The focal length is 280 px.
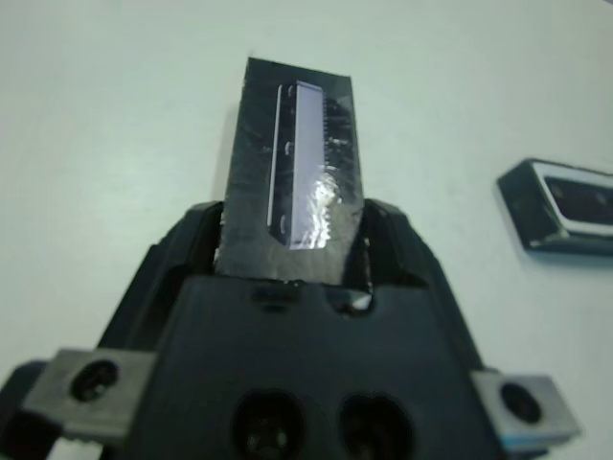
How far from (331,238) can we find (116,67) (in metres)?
0.166

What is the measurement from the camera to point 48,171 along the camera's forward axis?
5.09 inches

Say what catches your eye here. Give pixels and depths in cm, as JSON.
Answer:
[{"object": "lid", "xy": [292, 172], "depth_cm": 11.0}]

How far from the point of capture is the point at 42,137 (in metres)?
0.136

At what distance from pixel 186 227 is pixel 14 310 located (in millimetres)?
79

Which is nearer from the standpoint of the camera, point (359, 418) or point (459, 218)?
point (359, 418)

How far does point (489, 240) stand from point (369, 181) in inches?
2.97

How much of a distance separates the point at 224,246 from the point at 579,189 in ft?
0.649

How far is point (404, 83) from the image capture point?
21.3 centimetres

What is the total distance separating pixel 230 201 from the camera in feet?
0.330

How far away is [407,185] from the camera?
6.52 inches

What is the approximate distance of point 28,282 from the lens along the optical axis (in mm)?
108

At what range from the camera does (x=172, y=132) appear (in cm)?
15.2

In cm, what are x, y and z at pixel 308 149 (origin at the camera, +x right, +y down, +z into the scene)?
(0.8, -3.3, 11.6)

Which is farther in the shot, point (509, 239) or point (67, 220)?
point (509, 239)

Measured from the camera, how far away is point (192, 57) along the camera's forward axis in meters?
0.181

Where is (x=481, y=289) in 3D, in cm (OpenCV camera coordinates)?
(9.8, 3.0, 14.4)
